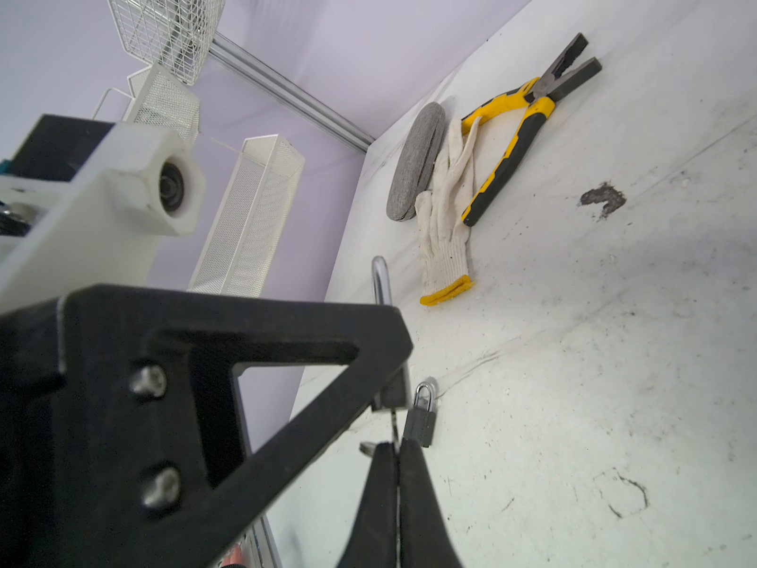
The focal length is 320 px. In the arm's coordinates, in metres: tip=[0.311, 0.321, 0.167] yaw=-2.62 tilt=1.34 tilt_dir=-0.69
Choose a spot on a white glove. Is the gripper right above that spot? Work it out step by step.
White glove: pixel (446, 198)
Going straight down, the gripper lands at: (391, 457)
Offset right in the image ≈ -0.064 m, ignoring height (the point only appears right of the landing spot because of the viewpoint)
Offset up in the image ≈ 0.262 m
Image right, in the arm's axes = (cos(yaw), sin(yaw)) = (cos(-2.62), sin(-2.62)) = (-0.867, -0.498)
Image up, in the arm's axes = (-sin(yaw), cos(yaw)) = (0.498, -0.867)
Move = offset right × image right + offset up × image up = -0.064 × (-0.867, -0.498) + 0.262 × (0.498, -0.867) = (0.186, -0.195) m
New position = tip + move = (0.311, 0.321) + (0.186, -0.195) = (0.497, 0.126) m
Distance to move = √(0.186² + (-0.195)²) = 0.269 m
Lined up (within 0.02 m)? 0.269 ≥ 0.02, so no
